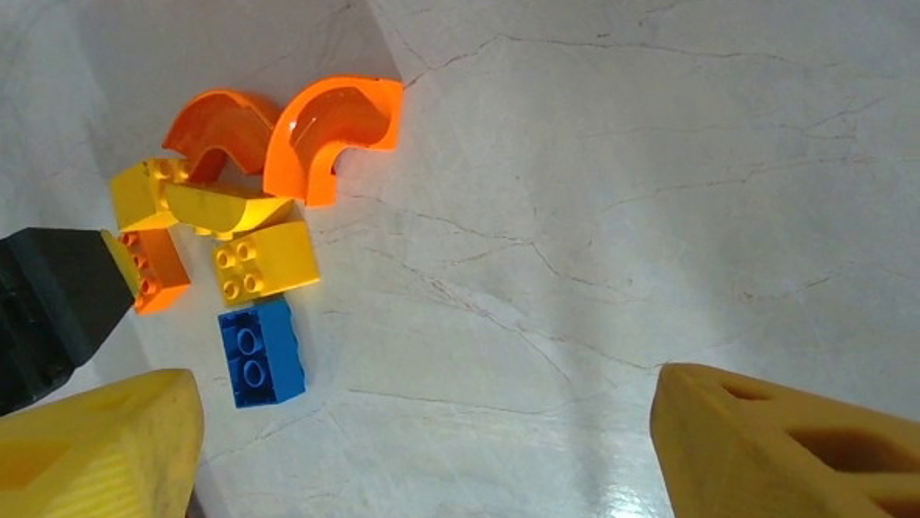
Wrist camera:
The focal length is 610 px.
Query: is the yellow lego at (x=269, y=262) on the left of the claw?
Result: yes
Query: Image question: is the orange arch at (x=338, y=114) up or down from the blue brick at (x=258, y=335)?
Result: up
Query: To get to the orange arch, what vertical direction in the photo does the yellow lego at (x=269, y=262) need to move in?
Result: up
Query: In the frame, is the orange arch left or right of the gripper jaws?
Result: left
